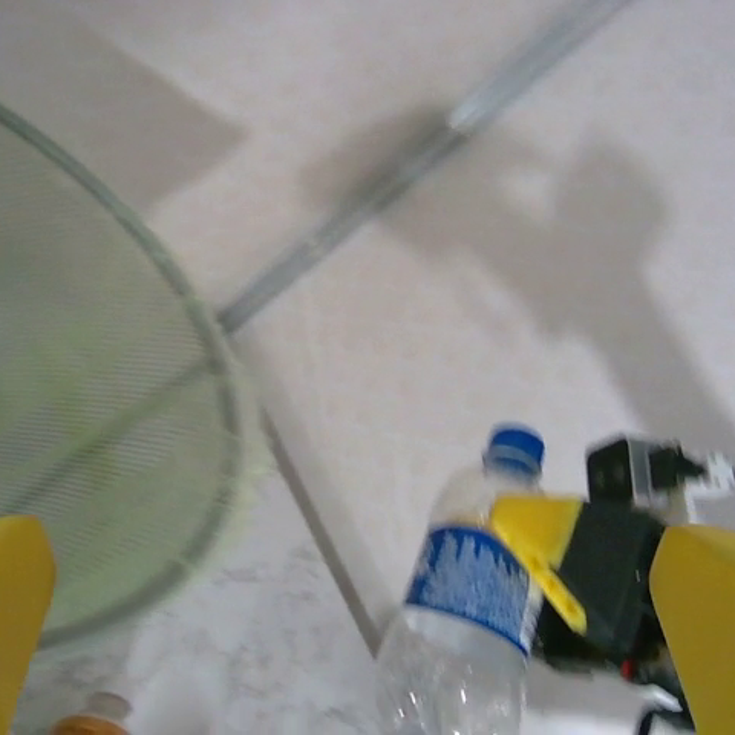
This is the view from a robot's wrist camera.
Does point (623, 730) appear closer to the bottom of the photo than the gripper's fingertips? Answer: yes
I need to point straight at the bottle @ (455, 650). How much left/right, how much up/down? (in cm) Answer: 4.3cm to the right and 15.4cm down
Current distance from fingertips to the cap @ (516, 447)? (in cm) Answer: 24.1cm
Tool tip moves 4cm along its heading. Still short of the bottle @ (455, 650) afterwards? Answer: yes
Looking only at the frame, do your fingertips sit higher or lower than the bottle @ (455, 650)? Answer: higher
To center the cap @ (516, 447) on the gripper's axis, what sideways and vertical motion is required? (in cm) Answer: 8.7cm to the right and 12.3cm down
